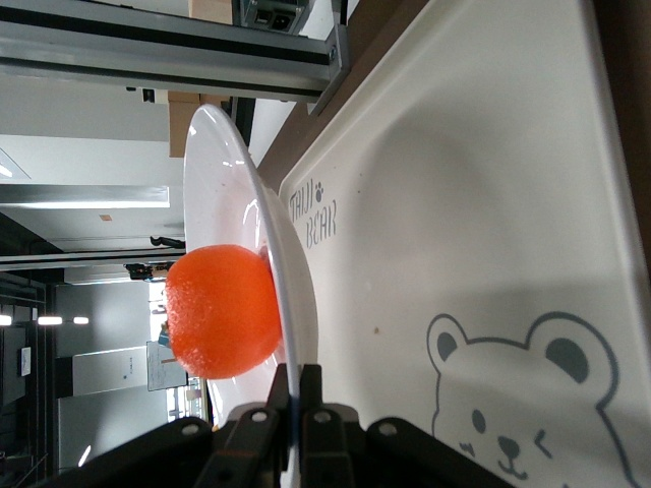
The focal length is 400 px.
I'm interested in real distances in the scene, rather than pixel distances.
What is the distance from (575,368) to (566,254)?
39mm

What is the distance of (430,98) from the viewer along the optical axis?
203 millimetres

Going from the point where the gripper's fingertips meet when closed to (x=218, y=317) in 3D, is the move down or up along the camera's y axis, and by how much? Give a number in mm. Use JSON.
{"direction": "up", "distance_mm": 26}

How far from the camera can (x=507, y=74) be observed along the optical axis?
0.16 meters

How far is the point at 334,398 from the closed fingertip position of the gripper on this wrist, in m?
0.18

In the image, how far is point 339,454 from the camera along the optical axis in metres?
0.09

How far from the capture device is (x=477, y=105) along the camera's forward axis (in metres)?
0.17

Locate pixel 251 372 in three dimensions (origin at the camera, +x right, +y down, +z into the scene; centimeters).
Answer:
(-4.6, 7.6, 23.7)

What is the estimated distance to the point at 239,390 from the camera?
0.808 feet

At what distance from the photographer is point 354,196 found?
0.948 ft

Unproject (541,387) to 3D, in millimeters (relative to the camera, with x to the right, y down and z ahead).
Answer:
(79, 53, 145)

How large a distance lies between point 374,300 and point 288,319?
13.9 cm

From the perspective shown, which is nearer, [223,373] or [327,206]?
[223,373]

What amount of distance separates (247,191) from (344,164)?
0.10 m

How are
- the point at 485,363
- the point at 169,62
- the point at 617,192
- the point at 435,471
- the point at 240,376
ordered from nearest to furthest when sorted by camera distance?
the point at 435,471
the point at 617,192
the point at 485,363
the point at 240,376
the point at 169,62

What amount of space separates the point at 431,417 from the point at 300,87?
0.27 meters

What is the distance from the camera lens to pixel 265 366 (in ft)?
0.74

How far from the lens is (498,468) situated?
168 mm

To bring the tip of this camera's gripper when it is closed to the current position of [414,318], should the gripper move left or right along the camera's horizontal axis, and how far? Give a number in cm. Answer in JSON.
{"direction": "right", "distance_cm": 6.0}

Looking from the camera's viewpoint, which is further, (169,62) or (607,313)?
(169,62)

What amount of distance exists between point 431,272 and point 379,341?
76mm

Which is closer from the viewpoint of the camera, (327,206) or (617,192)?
(617,192)

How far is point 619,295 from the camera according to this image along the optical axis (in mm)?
117

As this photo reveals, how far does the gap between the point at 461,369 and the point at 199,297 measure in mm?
130

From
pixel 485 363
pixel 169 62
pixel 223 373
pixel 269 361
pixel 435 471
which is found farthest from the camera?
pixel 169 62

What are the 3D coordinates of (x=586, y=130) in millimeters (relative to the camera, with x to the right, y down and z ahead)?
(82, -37, 124)

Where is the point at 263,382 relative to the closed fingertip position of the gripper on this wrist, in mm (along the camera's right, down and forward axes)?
(-27, 20, 66)
